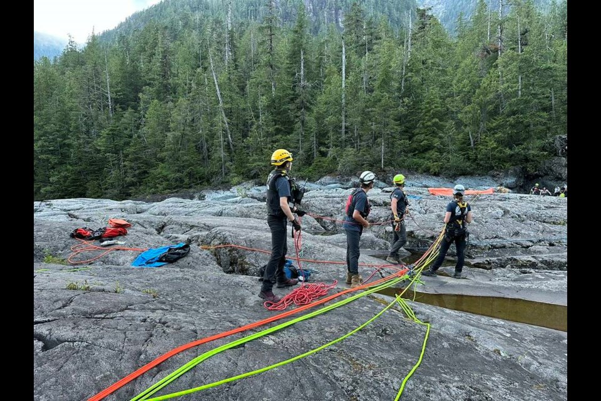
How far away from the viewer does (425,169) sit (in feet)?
94.4

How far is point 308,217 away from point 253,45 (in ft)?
137

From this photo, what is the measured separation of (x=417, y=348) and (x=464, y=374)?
57cm

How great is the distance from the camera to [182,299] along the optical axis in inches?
173

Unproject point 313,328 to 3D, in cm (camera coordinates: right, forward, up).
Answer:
(16, 368, -156)

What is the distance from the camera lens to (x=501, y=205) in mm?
13438

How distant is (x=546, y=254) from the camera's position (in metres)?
9.02

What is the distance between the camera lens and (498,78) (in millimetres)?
30000

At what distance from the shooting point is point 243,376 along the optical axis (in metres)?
2.61

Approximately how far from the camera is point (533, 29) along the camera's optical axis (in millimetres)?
36594

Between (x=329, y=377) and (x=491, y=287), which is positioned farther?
(x=491, y=287)

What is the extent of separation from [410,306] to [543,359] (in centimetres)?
170

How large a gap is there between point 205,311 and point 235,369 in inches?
56.3

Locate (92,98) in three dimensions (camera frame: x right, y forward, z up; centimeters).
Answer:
(-3106, 4500, 1527)

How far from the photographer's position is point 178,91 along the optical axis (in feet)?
149

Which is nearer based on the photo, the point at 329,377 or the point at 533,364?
the point at 329,377

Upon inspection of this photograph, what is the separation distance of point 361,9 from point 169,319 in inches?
1906

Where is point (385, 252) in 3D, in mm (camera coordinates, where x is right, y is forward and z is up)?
(2822, 10031, -1739)

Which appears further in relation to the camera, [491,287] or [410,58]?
[410,58]

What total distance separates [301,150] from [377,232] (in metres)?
22.1

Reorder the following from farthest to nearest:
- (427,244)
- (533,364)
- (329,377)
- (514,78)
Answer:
(514,78), (427,244), (533,364), (329,377)

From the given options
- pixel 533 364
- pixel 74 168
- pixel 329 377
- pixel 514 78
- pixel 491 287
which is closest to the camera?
pixel 329 377

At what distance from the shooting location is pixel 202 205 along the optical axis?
17.8 m
